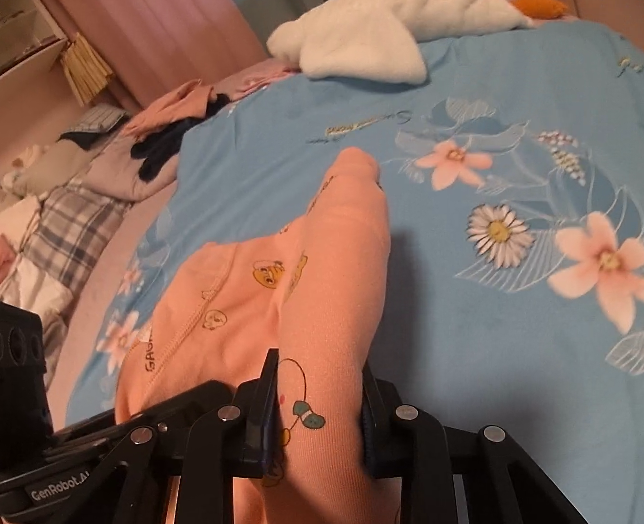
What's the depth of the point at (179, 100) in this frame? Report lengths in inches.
Around 26 inches.

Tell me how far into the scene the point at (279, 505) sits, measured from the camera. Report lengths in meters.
Around 0.06 meters.

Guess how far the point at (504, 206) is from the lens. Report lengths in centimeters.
Around 23 centimeters.

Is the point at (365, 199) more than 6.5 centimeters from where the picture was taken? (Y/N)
Y.

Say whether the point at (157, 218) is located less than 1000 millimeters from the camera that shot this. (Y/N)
Y.

